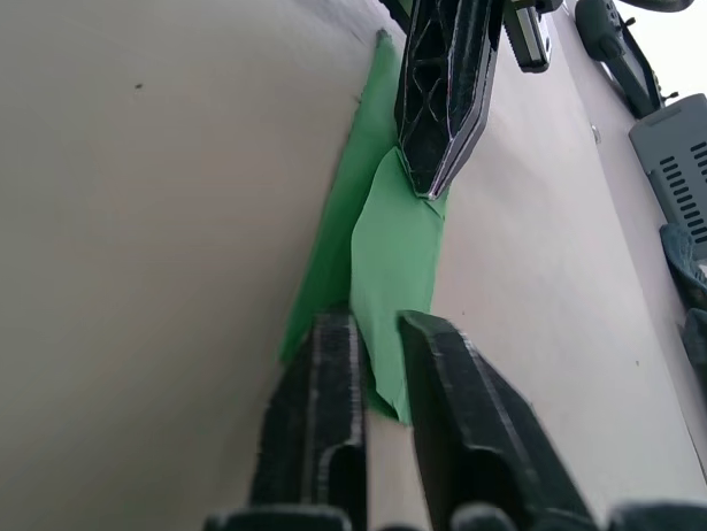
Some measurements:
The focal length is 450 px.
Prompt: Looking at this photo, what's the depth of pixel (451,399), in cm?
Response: 6.7

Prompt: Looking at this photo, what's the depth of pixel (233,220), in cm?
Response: 10.2

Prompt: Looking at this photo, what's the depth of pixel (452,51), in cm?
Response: 13.9

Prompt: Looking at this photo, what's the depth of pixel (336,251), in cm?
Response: 11.8

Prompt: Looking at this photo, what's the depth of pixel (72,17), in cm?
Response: 9.2

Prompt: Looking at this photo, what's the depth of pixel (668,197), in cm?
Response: 53.8

